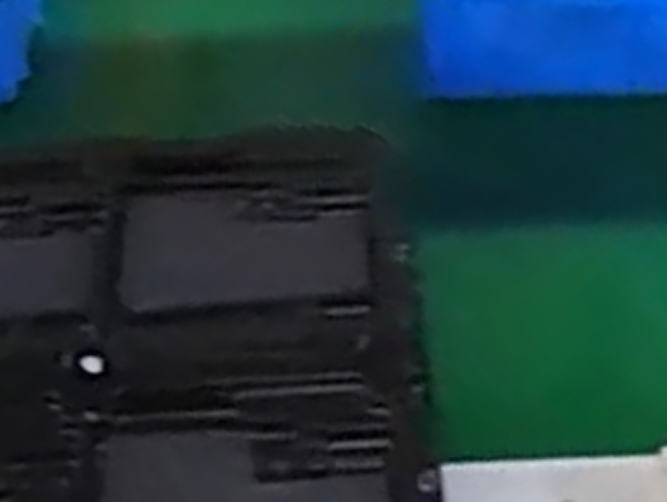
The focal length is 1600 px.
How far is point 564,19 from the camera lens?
2.249 ft

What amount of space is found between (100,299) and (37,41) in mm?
200

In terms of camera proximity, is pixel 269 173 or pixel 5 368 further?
pixel 269 173

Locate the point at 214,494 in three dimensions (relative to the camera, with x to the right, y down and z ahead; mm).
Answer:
(-37, 76, 500)

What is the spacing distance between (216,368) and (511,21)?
0.230 m

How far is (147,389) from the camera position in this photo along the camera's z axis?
21.40 inches

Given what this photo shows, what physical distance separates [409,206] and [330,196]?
0.324 feet

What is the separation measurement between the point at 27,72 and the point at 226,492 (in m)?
0.312

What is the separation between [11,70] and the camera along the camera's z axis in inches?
29.14

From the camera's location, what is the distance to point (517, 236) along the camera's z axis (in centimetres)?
72.2

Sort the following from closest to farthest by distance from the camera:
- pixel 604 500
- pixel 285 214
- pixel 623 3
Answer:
pixel 604 500, pixel 285 214, pixel 623 3

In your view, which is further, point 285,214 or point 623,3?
point 623,3

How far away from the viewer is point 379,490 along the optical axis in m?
0.499

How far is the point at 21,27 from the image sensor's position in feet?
2.344

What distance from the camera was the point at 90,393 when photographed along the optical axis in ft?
1.757

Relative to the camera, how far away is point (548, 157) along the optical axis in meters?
0.720

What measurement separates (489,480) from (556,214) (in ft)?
0.685

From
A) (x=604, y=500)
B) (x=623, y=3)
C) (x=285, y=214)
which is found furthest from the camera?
(x=623, y=3)

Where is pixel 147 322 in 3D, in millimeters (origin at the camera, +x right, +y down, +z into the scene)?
(-66, 25, 574)

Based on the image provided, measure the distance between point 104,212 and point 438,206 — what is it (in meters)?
0.167

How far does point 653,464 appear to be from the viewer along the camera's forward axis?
0.546 m

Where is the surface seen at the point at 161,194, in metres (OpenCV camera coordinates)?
(-0.067, -0.022, 0.624)
